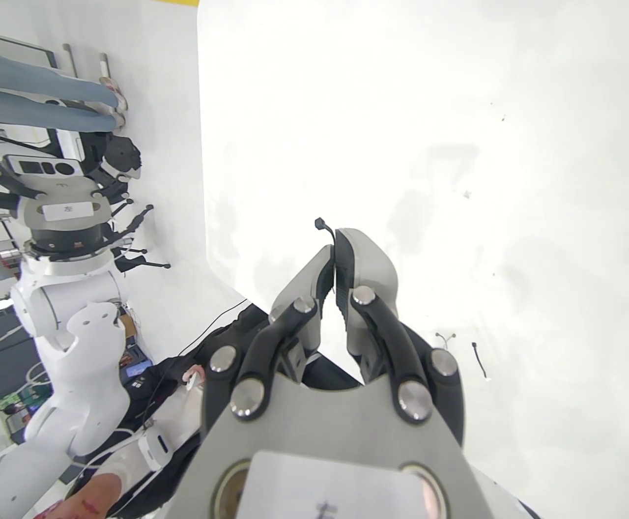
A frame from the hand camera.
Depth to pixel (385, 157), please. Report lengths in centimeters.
The camera is 30.0 centimeters from pixel (385, 157).

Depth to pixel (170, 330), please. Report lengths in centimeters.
The camera is 294.4 centimeters from pixel (170, 330).

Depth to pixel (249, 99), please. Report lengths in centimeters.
The camera is 38.1 centimeters from pixel (249, 99).

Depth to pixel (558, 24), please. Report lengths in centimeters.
The camera is 19.0 centimeters from pixel (558, 24).

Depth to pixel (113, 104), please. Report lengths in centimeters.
The camera is 184.3 centimeters from pixel (113, 104).

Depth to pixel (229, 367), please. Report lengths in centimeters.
The camera is 6.7 centimeters from pixel (229, 367).

